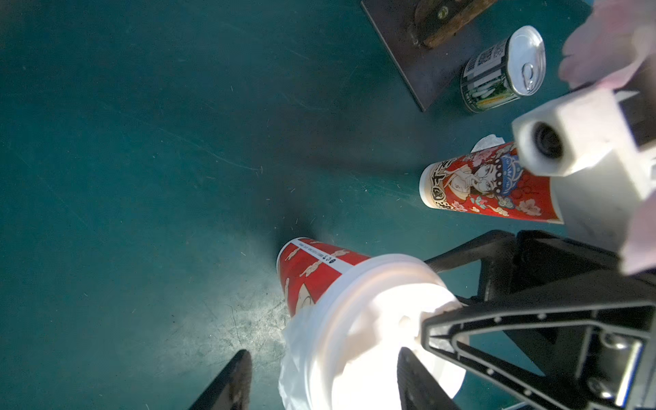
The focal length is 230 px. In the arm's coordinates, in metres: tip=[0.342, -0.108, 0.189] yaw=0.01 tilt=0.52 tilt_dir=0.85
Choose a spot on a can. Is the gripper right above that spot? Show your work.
Can: at (504, 69)
Where the gripper would land: (324, 348)
Gap right in the picture ≈ 0.275 m
Gap up in the picture ≈ 0.202 m
Picture right, in the arm's axes = (cos(yaw), sin(yaw)) = (cos(0.01), sin(0.01)) = (1.000, 0.010)
Picture up, in the arm's axes = (-sin(yaw), cos(yaw)) = (-0.010, 1.000)
Move = gap right · picture right + gap up · picture up = 0.275 · (1.000, 0.010) + 0.202 · (-0.010, 1.000) = (0.273, 0.205) m
New position = tip + move = (0.342, -0.108) + (0.273, 0.205) = (0.615, 0.097) m
Length of the move = √(0.273² + 0.205²) = 0.341 m
Lined up (within 0.02 m)? 0.341 ≥ 0.02, so no
